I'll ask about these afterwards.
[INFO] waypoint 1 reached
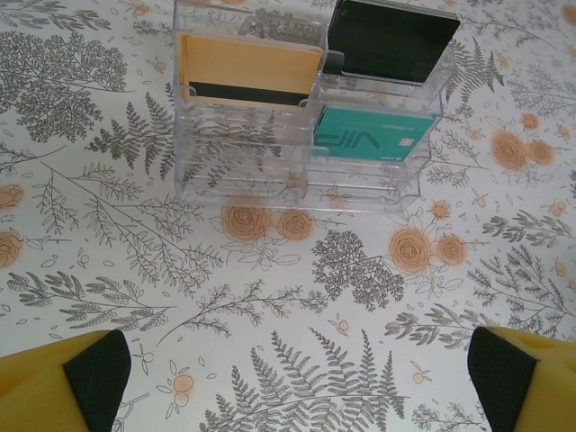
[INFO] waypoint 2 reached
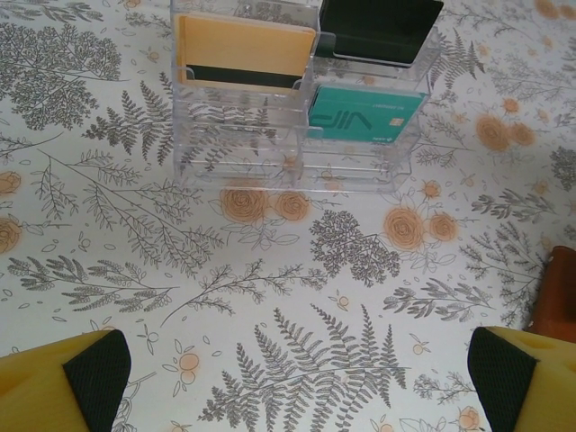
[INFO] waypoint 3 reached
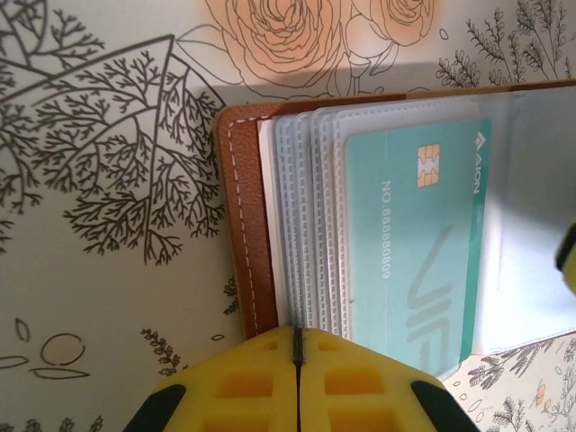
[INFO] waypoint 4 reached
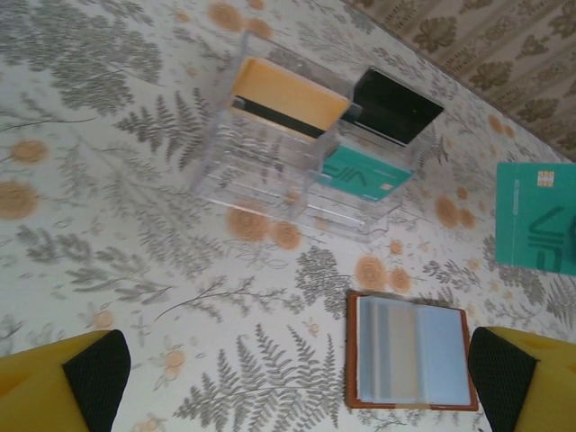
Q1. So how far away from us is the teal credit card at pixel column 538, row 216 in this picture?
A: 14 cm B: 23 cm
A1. B

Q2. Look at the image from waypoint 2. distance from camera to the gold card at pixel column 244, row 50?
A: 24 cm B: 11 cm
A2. A

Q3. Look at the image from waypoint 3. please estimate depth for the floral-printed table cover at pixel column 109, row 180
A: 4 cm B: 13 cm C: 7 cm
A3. C

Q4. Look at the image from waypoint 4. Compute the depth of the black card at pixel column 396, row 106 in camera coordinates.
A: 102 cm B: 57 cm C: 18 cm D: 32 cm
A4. D

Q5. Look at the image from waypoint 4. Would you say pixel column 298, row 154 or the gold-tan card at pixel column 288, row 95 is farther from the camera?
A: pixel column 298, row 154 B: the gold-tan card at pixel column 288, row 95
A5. A

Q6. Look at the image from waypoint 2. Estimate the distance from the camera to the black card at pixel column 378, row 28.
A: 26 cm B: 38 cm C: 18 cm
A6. A

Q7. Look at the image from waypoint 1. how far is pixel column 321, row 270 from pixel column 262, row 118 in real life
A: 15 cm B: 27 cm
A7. A

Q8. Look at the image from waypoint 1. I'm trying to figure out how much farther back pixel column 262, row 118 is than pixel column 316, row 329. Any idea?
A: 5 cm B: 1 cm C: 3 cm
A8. A

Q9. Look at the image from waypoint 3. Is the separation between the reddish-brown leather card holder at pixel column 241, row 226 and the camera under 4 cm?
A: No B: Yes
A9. A

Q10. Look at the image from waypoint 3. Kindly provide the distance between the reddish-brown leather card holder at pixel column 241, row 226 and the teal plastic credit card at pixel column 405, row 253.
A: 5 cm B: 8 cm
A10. A

